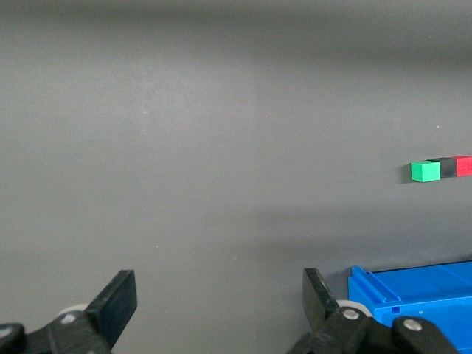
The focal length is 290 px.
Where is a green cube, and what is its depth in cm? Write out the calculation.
Pixel: (425, 171)
Edges: (425, 161), (425, 181)
Span in the image = 181 - 161 = 20 px
Physical span ≈ 4.0 cm
Depth = focal length * physical span / span in the image = 290 * 4.0 / 20 = 58.0 cm
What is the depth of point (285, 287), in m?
0.60
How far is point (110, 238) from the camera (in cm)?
57.1
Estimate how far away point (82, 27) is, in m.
0.52
